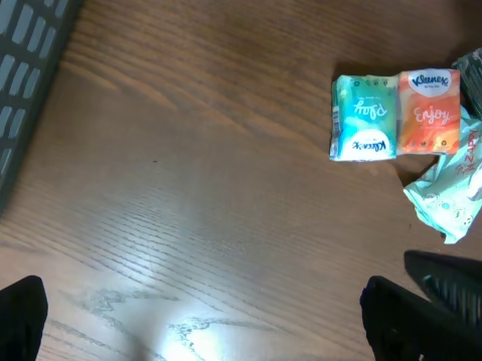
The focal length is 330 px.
1. left/right distance from the fingertips to the tissue pack at column 394, row 114
(Unit: mm) Number only. Use signs: + is right.
169
2. What's the straight-line gap from fingertip to the wipes pack at column 466, row 180 in mm? Number only.
297
3. How far does the hand have to reach forward to get level with the tissue pack at column 394, row 114 in mm? Number only.
209
